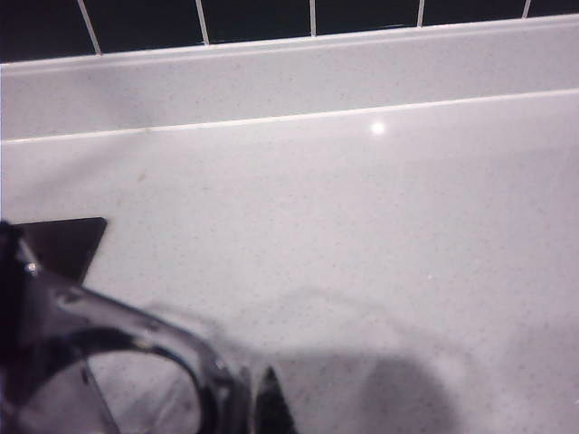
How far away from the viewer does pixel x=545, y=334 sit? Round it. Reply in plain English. The depth is 17 centimetres.
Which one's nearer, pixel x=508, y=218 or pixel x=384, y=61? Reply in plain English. Looks like pixel x=508, y=218.
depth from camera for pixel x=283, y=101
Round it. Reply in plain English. Close to 32 centimetres.
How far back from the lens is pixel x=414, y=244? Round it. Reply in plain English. 21 centimetres, roughly.
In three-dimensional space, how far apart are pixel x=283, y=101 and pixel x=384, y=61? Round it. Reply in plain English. About 8 centimetres apart.
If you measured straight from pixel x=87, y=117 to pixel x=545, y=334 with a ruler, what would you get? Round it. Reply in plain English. Approximately 32 centimetres.
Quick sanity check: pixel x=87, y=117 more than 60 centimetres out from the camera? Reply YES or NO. NO
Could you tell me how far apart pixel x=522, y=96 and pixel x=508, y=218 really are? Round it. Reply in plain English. approx 16 centimetres
